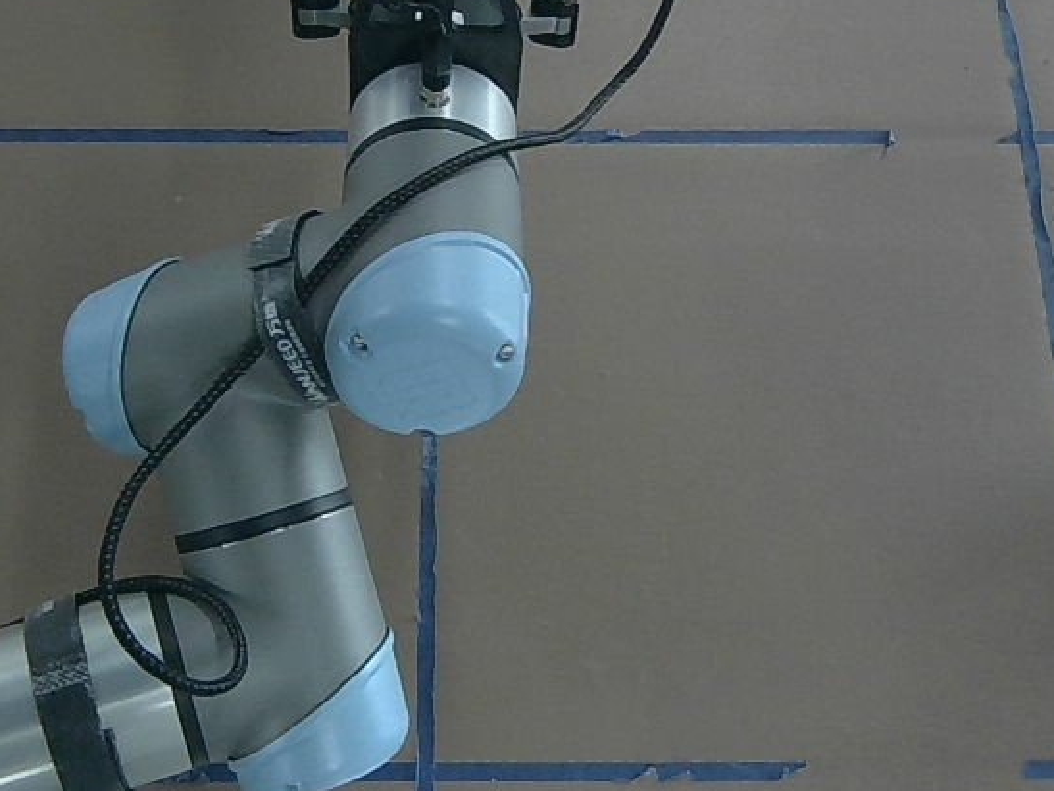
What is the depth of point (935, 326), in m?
0.854
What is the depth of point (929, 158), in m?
0.895
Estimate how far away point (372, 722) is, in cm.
53.5
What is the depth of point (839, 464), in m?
0.821
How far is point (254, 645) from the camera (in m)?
0.522
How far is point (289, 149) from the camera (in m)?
0.893
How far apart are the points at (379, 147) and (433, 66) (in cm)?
4.1
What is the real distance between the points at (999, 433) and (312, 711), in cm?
49.9
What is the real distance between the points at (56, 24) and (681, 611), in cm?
57.1
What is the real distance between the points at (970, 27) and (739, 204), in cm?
21.6
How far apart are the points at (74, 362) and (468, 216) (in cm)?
17.6
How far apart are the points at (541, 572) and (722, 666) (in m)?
0.118
